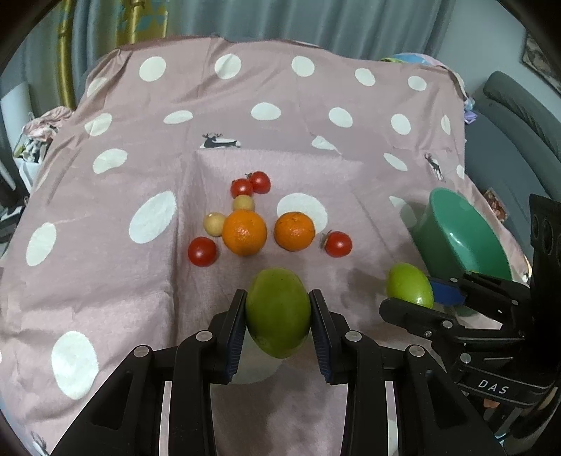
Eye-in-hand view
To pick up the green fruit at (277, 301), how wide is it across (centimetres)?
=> 3.1 cm
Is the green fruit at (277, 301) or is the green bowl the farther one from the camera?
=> The green bowl
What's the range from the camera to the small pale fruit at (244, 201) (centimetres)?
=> 24.3 cm
